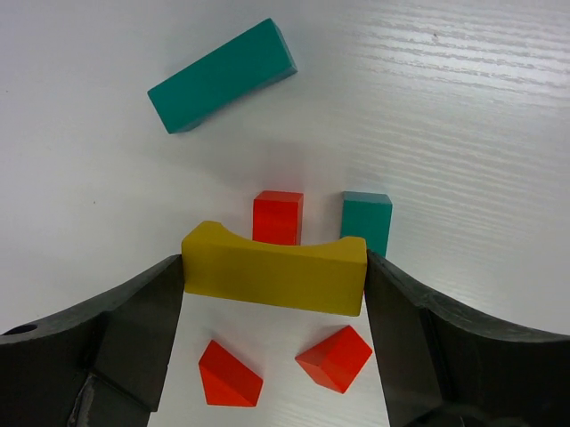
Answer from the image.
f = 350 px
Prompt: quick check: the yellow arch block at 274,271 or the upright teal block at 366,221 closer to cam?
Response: yellow arch block

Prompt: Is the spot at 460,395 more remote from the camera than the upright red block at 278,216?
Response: Nope.

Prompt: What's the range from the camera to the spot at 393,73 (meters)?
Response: 0.186

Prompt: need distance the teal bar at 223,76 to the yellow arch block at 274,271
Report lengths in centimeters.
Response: 10.2

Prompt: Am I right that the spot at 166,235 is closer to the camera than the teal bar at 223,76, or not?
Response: Nope.

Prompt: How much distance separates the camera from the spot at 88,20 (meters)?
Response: 0.203

